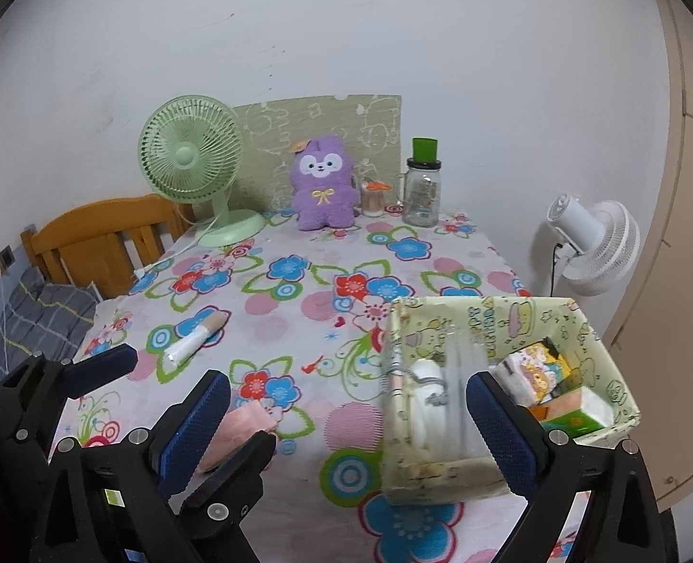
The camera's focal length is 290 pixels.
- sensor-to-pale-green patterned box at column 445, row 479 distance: 12.4 cm
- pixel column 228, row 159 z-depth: 48.1 cm
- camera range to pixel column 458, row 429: 16.6 cm
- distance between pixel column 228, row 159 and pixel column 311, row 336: 36.3 cm
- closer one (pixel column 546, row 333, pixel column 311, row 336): Pixel column 546, row 333
